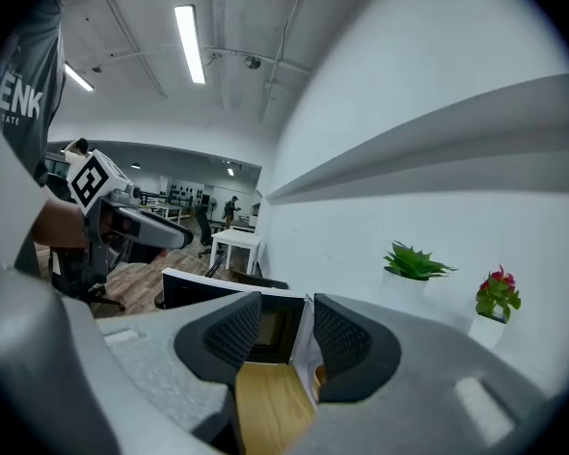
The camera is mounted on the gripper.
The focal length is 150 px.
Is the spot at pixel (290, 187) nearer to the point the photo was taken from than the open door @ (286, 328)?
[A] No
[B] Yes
[A]
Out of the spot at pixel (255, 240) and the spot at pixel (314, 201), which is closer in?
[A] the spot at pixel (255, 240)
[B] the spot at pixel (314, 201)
[B]
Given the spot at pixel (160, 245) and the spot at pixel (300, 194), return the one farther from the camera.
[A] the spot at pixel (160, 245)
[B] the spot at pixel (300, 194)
[B]
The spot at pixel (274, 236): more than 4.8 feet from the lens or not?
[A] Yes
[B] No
[A]
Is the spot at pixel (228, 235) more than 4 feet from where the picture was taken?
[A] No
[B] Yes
[B]
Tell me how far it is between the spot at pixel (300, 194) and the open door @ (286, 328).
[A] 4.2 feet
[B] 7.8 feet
[A]
